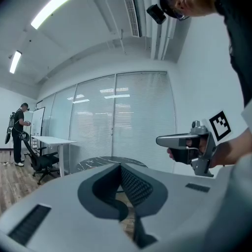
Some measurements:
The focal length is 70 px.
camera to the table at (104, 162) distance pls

85.3 cm

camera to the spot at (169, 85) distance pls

120.5 cm

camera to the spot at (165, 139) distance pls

18.6 cm

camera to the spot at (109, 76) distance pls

144.9 cm

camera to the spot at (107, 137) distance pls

129.3 cm

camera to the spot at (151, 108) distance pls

121.6 cm

